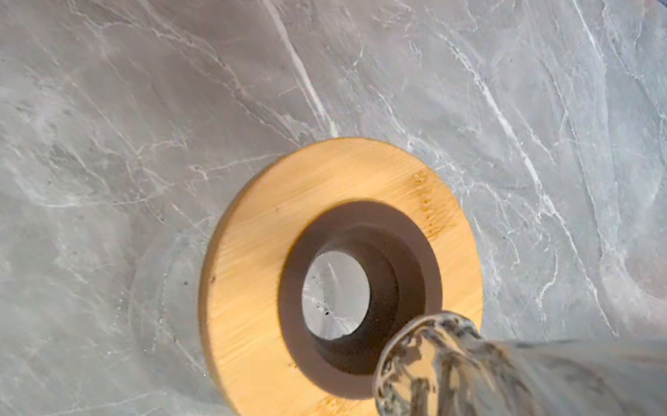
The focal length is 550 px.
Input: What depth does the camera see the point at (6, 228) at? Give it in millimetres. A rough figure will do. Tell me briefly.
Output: The point at (6, 228) sits about 250 mm away.
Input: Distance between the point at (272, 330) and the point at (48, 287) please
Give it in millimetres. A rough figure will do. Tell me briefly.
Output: 134 mm
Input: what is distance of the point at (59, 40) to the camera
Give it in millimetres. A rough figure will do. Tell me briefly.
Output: About 264 mm from the camera.
